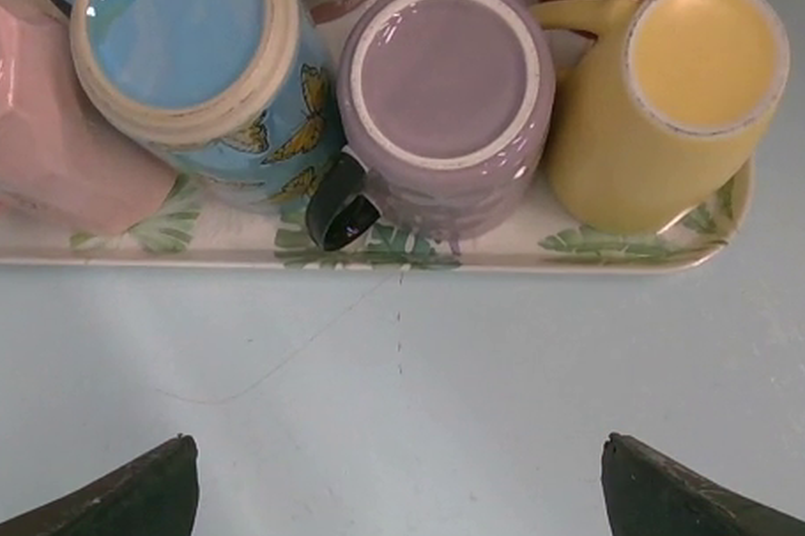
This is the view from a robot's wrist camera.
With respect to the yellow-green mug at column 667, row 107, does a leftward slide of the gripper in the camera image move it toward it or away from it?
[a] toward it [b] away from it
[b] away from it

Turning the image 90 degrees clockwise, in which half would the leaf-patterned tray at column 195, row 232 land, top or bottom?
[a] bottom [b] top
[b] top

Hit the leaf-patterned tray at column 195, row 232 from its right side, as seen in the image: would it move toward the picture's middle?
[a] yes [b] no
[b] no

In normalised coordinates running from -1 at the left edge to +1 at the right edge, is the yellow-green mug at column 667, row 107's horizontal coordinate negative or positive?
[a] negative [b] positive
[b] positive

